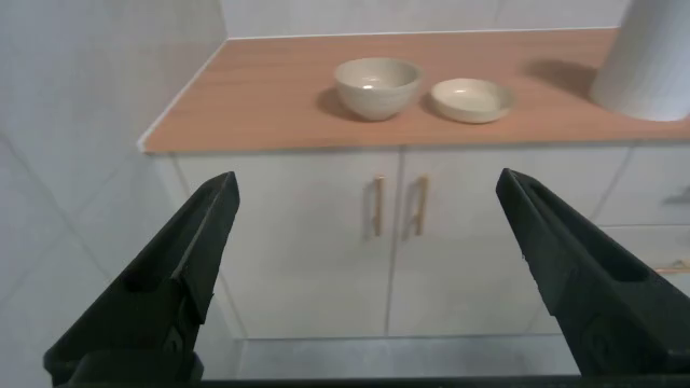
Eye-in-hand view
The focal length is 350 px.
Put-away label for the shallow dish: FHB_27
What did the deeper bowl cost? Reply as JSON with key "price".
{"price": "can't tell from the photo"}
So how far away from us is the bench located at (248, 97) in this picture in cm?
around 66.5 centimeters
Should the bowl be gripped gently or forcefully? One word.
Gently
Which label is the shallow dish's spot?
FHB_27
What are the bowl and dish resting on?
A brown, wood-look countertop
